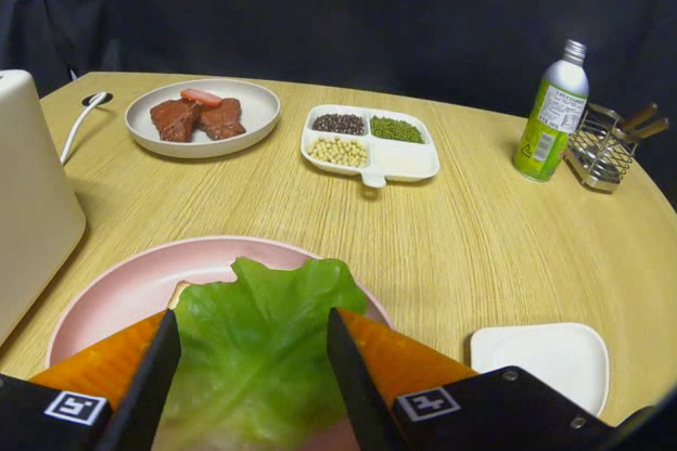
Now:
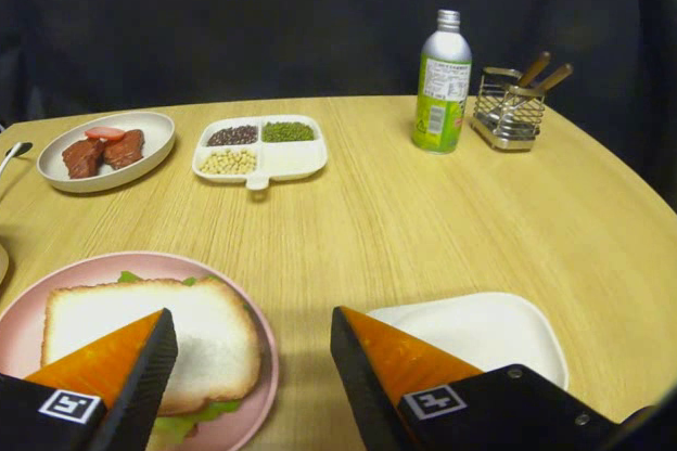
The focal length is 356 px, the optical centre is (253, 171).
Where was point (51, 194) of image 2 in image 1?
[136, 153]
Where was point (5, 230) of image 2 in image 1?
[83, 186]
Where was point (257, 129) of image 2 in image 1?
[364, 121]
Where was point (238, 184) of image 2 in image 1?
[348, 177]
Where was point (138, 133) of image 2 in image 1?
[235, 103]
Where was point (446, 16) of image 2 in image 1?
[573, 47]
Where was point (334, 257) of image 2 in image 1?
[444, 269]
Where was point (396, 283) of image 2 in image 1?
[498, 303]
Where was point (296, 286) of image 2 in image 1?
[409, 295]
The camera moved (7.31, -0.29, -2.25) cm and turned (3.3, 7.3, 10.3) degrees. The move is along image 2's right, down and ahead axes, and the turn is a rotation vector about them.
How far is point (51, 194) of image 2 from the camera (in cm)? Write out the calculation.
Same point in image 1: (136, 153)
Lens distortion: too large to triangulate
Depth ≈ 41.9 cm
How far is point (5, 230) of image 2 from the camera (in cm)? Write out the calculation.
Same point in image 1: (83, 186)
Lens distortion: too large to triangulate
Depth ≈ 35.4 cm
